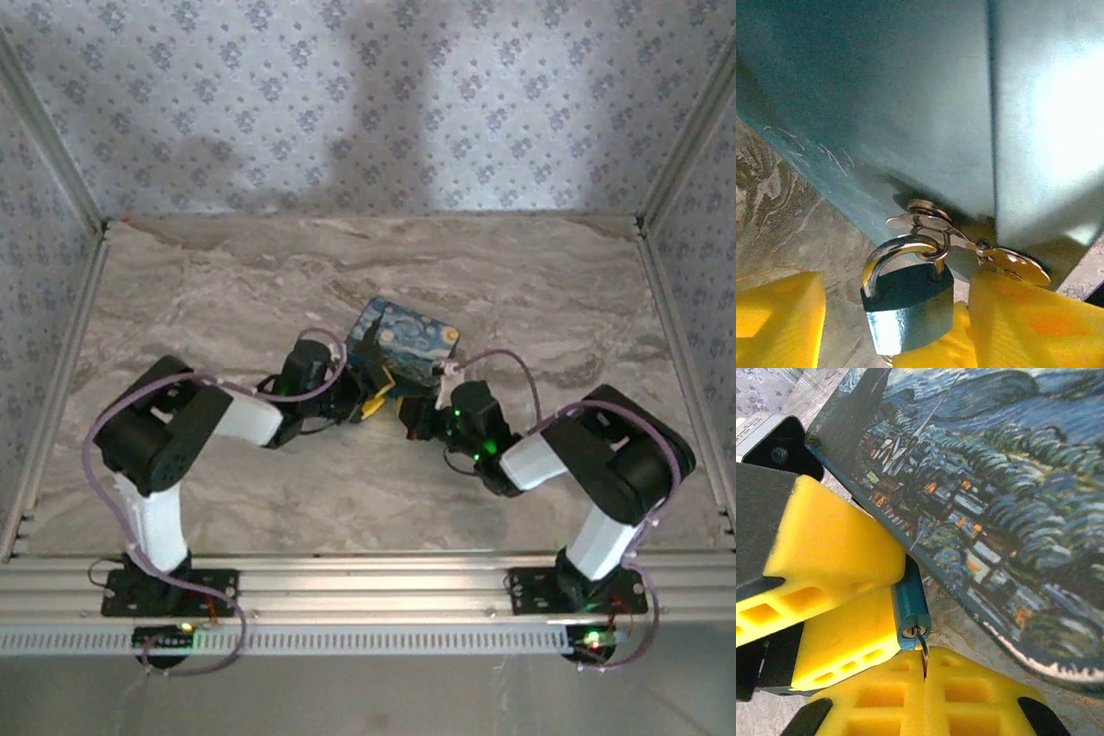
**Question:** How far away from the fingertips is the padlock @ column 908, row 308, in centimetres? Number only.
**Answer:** 1.1

